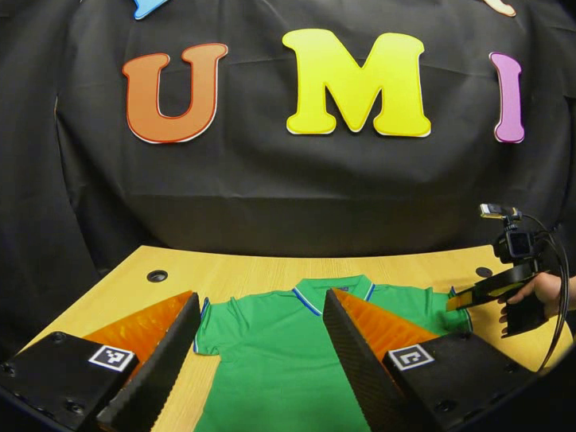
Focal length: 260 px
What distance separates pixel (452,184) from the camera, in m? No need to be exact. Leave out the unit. 0.54
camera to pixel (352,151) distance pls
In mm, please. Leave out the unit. 530
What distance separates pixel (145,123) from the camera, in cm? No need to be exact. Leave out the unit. 55
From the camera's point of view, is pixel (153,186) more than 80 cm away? nope
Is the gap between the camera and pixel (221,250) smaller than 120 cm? yep
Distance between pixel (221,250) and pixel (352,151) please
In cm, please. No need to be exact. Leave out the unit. 44
